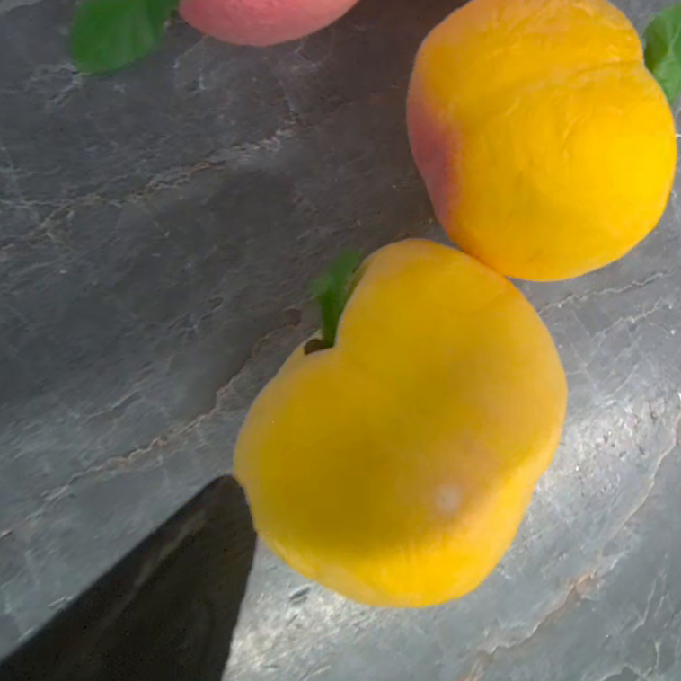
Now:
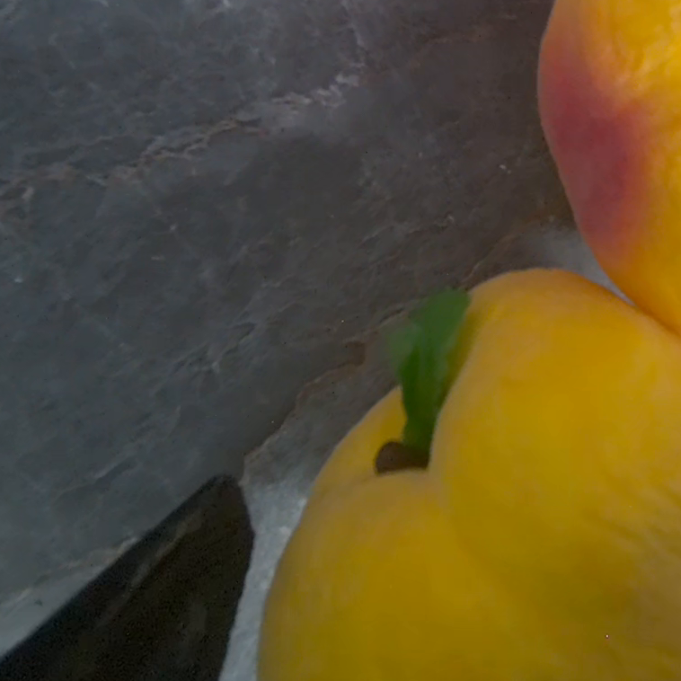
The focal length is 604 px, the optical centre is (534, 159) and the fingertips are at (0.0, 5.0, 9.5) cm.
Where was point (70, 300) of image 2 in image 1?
[97, 284]
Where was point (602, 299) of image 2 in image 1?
[444, 249]
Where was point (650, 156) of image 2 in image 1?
[456, 155]
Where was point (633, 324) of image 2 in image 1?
[460, 257]
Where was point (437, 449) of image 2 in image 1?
[339, 332]
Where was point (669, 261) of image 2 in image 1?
[472, 215]
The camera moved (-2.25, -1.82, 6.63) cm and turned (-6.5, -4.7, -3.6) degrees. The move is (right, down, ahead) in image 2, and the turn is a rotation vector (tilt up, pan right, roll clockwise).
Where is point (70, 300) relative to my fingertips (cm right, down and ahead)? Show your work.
Same point in image 1: (97, 284)
Lens distortion: small
Without the rotation = (97, 284) rotated by (6.5, 4.7, 3.6) degrees = (169, 185)
Disparity in y = 185 - 300 = -115 px
Pixels from centre = 185 - 159 = 26 px
Depth = (focal length × move down - pixels from centre × move ahead) / disparity = (604 × (-1.82) - 26 × 6.63) / (-115) = (-1099.28 - 172.38) / (-115) = -1271.66 / (-115) = 11.1 cm
Right of the camera ≈ -8.6 cm
Down from the camera ≈ 2.4 cm
Offset = (right, down, depth) - fingertips = (-8.6, 2.4, 11.1) - (0.0, 5.0, 9.5) = (-8.6, -2.6, 1.6) cm
Between the fingers? no
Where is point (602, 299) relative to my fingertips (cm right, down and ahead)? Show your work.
Same point in image 1: (444, 249)
Lens distortion: small
Without the rotation = (444, 249) rotated by (6.5, 4.7, 3.6) degrees = (492, 175)
Disparity in y = 175 - 299 = -124 px
Pixels from centre = 175 - 159 = 16 px
Depth = (focal length × move down - pixels from centre × move ahead) / disparity = (604 × (-1.82) - 16 × 6.63) / (-124) = (-1099.28 - 106.08) / (-124) = -1205.36 / (-124) = 9.7 cm
Right of the camera ≈ 1.1 cm
Down from the camera ≈ 2.1 cm
Offset = (right, down, depth) - fingertips = (1.1, 2.1, 9.7) - (0.0, 5.0, 9.5) = (1.1, -2.9, 0.2) cm
Between the fingers? no
